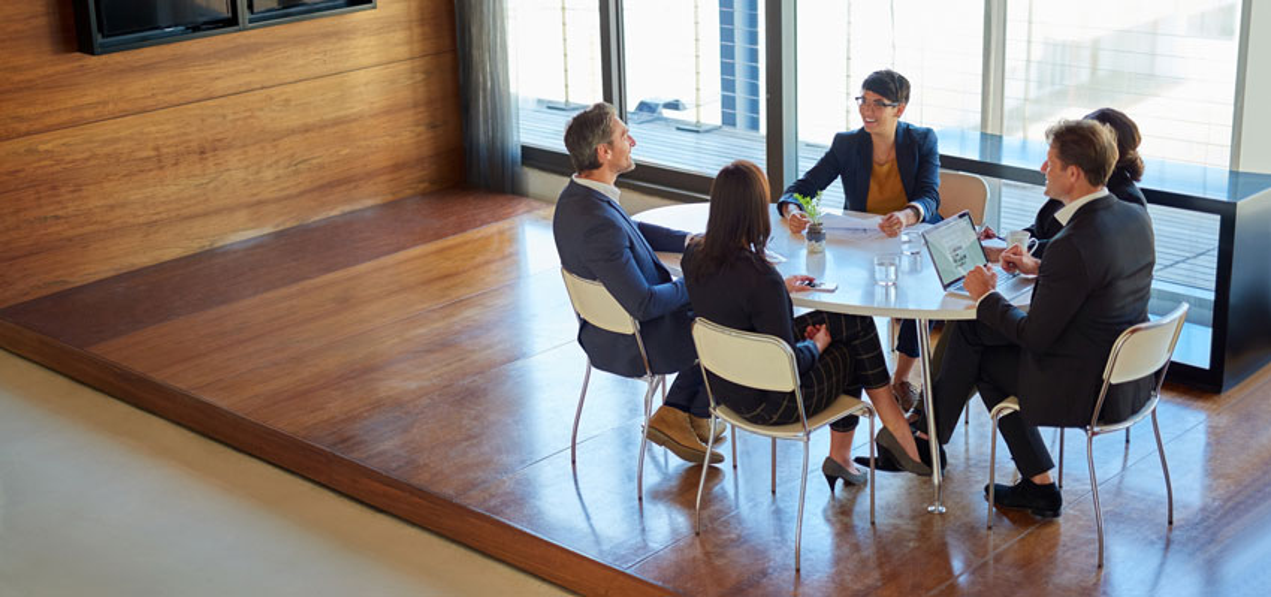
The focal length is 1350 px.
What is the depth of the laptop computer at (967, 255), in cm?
393.8
